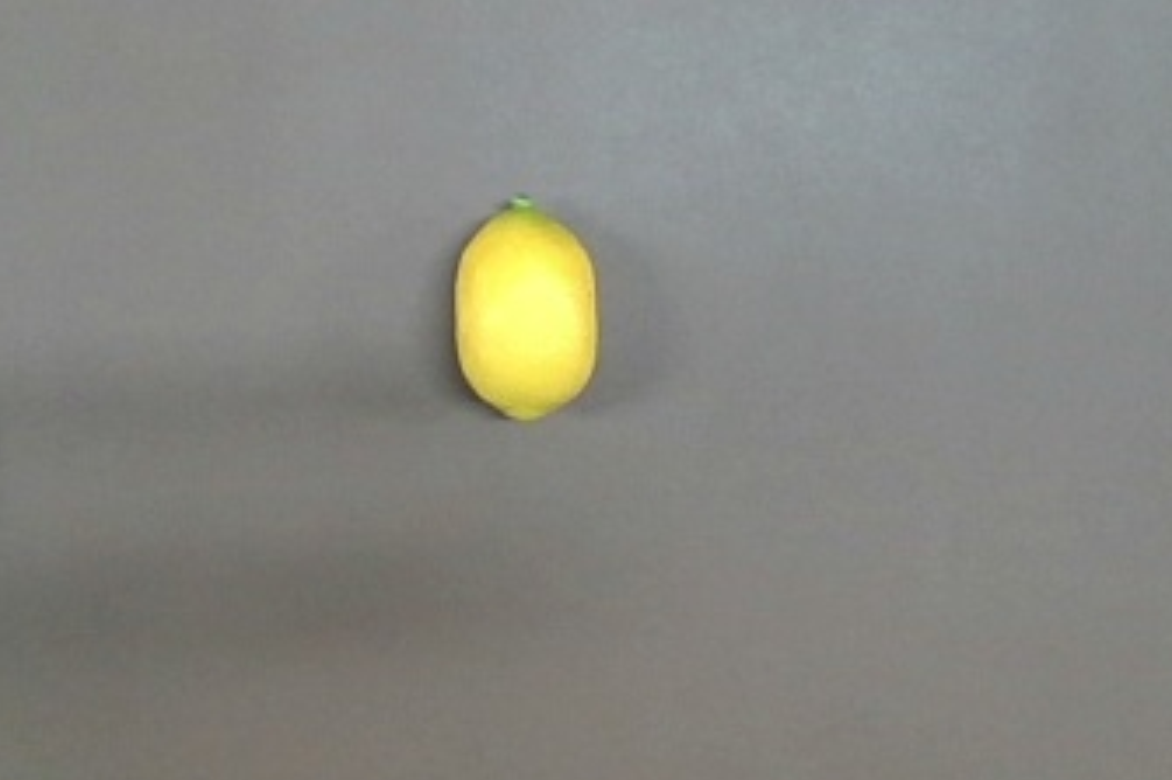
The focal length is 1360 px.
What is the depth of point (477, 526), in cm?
62.1
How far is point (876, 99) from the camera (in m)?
0.59
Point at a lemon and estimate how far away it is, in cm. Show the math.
Location: (526, 320)
Edges: (526, 197), (526, 417)
Size in pixels = 417 − 197 = 220 px
True size ≈ 9.2 cm
Depth = focal length × true size / size in pixels = 1360 × 9.2 / 220 = 56.9 cm
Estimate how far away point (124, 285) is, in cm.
60.4
